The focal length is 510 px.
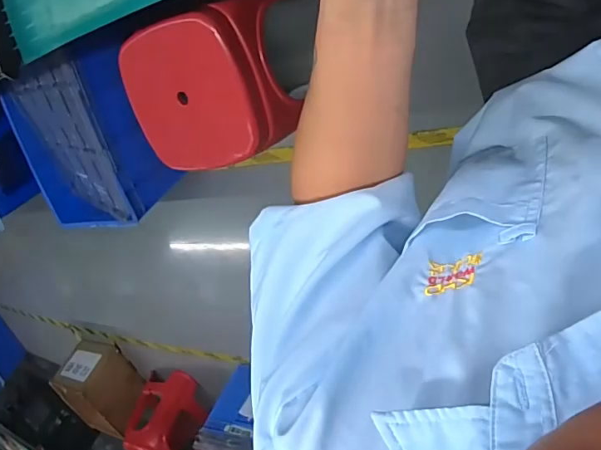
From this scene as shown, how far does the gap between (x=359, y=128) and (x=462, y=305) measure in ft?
0.45

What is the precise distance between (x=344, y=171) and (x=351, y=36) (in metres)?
0.11

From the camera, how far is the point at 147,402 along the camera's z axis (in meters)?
2.37

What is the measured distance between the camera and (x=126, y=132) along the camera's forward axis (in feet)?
3.95

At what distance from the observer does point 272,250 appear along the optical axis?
0.38 meters

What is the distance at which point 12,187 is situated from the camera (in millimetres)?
1460

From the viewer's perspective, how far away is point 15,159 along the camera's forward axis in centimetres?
134.7

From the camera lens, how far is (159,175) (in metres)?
1.27

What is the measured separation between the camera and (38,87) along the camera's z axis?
1.11m

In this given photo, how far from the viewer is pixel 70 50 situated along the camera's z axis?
1002mm

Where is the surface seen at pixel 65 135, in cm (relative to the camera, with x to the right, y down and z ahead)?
(-61.7, -19.6, 119.8)

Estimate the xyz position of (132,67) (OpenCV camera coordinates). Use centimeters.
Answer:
(-30.8, -25.5, 83.4)

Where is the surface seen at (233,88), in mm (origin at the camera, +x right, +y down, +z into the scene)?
(-112, -208, 790)

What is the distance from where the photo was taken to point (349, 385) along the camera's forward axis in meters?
0.26
